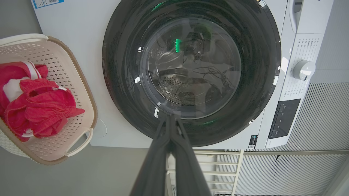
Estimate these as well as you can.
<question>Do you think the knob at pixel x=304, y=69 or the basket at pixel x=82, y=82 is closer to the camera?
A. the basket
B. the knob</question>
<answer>B</answer>
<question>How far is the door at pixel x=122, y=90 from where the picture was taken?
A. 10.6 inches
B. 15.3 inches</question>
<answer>B</answer>
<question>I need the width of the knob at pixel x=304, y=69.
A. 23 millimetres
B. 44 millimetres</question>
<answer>B</answer>
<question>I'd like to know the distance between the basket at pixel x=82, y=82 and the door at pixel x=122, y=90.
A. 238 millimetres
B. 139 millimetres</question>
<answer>B</answer>
